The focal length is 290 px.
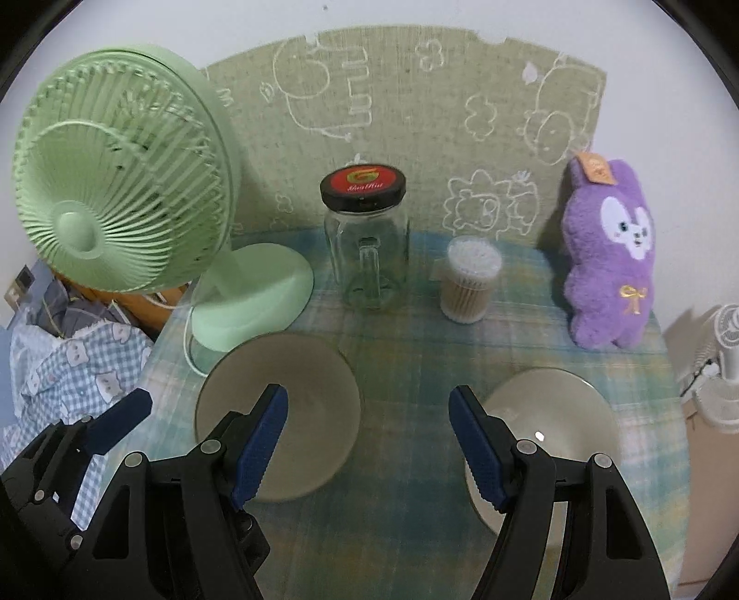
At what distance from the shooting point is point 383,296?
0.279 m

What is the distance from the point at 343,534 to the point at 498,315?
0.871ft

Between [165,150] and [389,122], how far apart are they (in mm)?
241

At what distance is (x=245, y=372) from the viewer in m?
0.208

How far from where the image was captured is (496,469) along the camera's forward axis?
0.066m

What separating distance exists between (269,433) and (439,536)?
17.6cm

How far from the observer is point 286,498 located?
0.140m

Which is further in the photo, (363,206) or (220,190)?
(363,206)

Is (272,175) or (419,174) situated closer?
(419,174)

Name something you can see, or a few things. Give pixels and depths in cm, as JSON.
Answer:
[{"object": "white bowl", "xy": [538, 435], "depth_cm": 18.2}, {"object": "plaid worktop", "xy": [416, 443], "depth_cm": 22.0}]

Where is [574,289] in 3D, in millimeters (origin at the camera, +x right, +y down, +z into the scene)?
(223, -29, 247)

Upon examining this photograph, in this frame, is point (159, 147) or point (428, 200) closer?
point (159, 147)

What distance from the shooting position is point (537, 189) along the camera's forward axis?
0.280 metres

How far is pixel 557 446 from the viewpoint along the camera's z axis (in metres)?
0.175

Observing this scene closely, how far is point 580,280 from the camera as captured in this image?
0.239 m

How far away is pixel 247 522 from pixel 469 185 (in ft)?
1.188

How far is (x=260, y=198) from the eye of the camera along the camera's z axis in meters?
0.364

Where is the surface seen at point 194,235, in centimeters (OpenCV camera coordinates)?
(-11.3, -5.3, 15.7)
